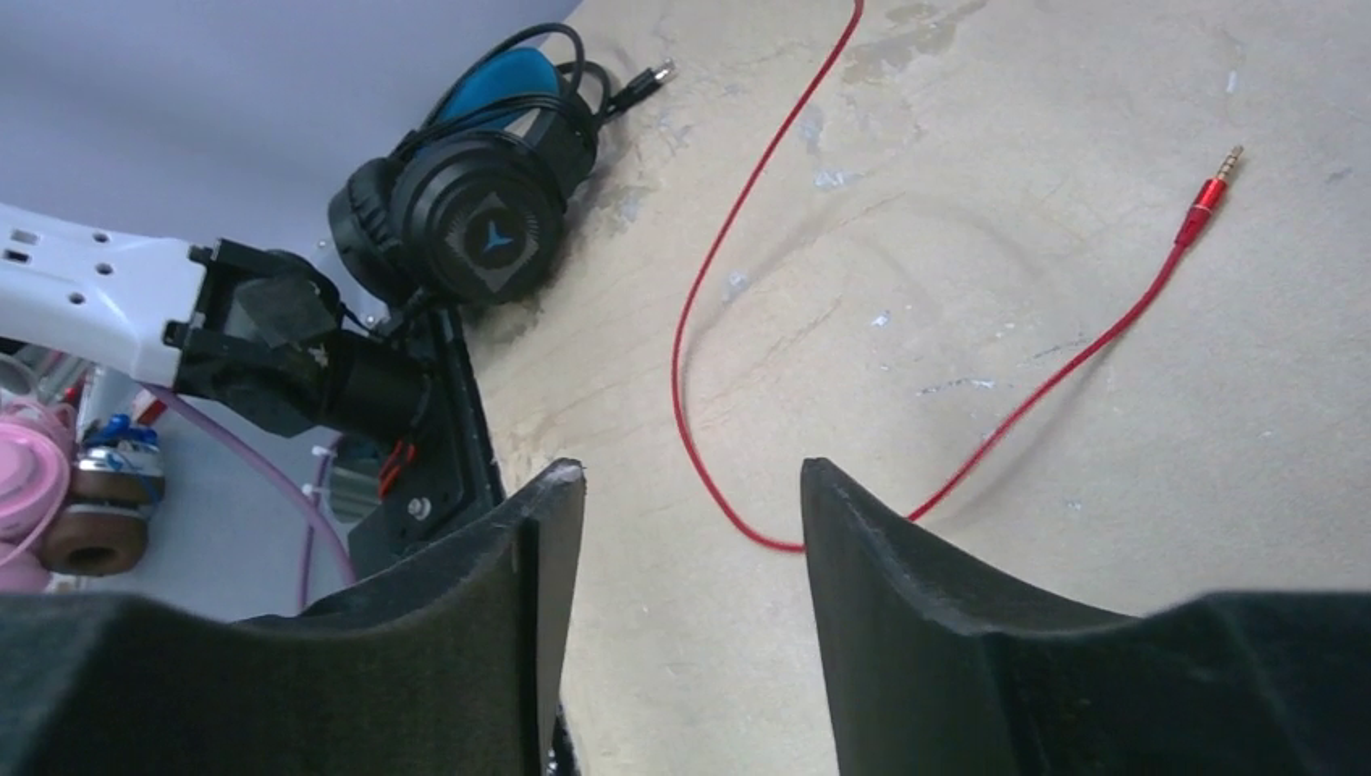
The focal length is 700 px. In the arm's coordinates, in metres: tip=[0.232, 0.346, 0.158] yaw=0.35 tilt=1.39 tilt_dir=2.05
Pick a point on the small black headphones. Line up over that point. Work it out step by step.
Small black headphones: pixel (450, 209)
Spot straight below the gripper: (923, 586)
Offset right in the image ≈ -0.202 m
Offset up in the image ≈ 0.212 m
Image right, in the arm's axes = (cos(yaw), sin(yaw)) = (cos(0.35), sin(0.35)) = (0.939, 0.343)
Image up, in the arm's axes = (-sin(yaw), cos(yaw)) = (-0.343, 0.939)
Move = offset right × image right + offset up × image up = -0.202 × (0.939, 0.343) + 0.212 × (-0.343, 0.939) = (-0.262, 0.130) m
Goal = tip + move = (0.232, 0.346) + (-0.262, 0.130) = (-0.030, 0.476) m
Length of the move = √((-0.262)² + 0.130²) = 0.292 m
Lined up to begin with (within 0.02 m)? 0.292 ≥ 0.02, so no
